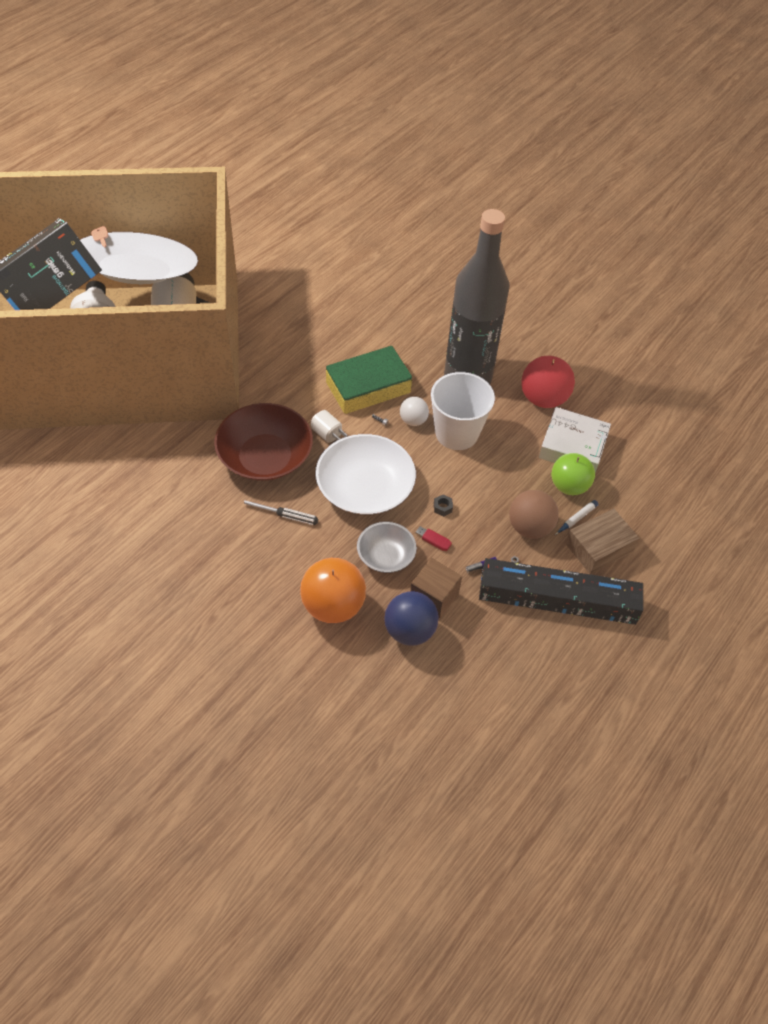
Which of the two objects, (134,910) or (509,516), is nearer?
(134,910)

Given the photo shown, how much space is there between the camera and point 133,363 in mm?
1345

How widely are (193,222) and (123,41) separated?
0.77 m

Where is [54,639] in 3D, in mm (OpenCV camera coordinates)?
(-417, 161, 1241)

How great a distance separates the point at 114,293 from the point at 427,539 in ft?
2.25

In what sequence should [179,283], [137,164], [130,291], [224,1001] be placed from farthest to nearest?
1. [137,164]
2. [130,291]
3. [179,283]
4. [224,1001]

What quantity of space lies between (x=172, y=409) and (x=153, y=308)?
19.3 cm

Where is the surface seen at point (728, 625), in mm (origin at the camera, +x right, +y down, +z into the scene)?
(453, 149, 1291)

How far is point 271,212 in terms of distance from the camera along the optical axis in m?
1.73

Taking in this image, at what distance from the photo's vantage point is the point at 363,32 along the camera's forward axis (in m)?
2.08

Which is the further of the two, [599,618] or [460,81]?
[460,81]

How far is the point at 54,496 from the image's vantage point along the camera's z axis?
1367 mm

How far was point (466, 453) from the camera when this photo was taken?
56.65 inches

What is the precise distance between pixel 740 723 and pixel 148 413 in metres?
0.91

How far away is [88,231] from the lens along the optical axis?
1507 mm

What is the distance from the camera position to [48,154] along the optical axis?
180.2 cm

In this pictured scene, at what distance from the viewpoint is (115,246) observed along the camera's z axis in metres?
1.48
